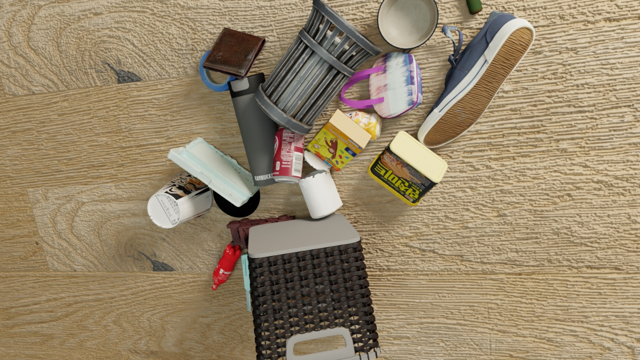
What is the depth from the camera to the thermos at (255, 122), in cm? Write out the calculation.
Edge pixels: (245, 77), (273, 184)
True size parallel to the image plane: about 24.5 cm
Apparent size = sqrt((273 - 245)^2 + (184 - 77)^2) = 111 px
Focal length: about 460 px
Depth = focal length * true size / apparent size = 460 * 24.5 / 111 = 101.5 cm
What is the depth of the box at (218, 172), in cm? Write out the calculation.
Edge pixels: (171, 148), (246, 202)
True size parallel to the image plane: about 21.0 cm
Apparent size = sqrt((246 - 171)^2 + (202 - 148)^2) = 92 px
Depth = focal length * true size / apparent size = 460 * 21.0 / 92 = 105.0 cm
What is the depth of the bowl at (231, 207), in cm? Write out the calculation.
Edge pixels: (213, 200), (260, 198)
True size parallel to the image plane: about 11.2 cm
Apparent size = sqrt((260 - 213)^2 + (200 - 198)^2) = 47 px
Depth = focal length * true size / apparent size = 460 * 11.2 / 47 = 109.6 cm
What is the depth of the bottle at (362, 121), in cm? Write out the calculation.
Edge pixels: (349, 111), (376, 139)
True size parallel to the image plane: about 8.4 cm
Apparent size = sqrt((376 - 349)^2 + (139 - 111)^2) = 39 px
Depth = focal length * true size / apparent size = 460 * 8.4 / 39 = 99.1 cm
